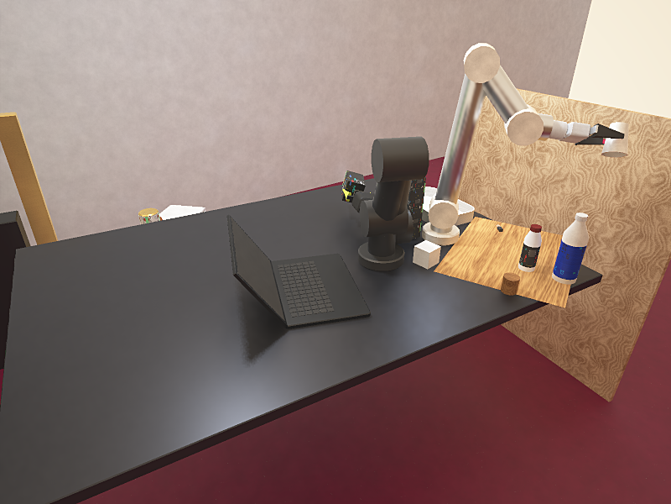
How far away does the spot at (423, 266) sit from the point where this was shot?
a) 1.40 metres
b) 0.93 metres
c) 0.62 metres
-> a)
I'm wondering how far the spot at (319, 458) is from the cube seen at (426, 254).
a) 0.38 metres
b) 0.83 metres
c) 0.17 metres
-> b)
Which of the bottle seen at (571, 251) and the spot at (319, 458) is the camera farther from?
a) the spot at (319, 458)
b) the bottle seen at (571, 251)
-> a)
What distance is the cup seen at (616, 144) from the camera at?
a) 1.28 metres
b) 2.20 metres
-> a)
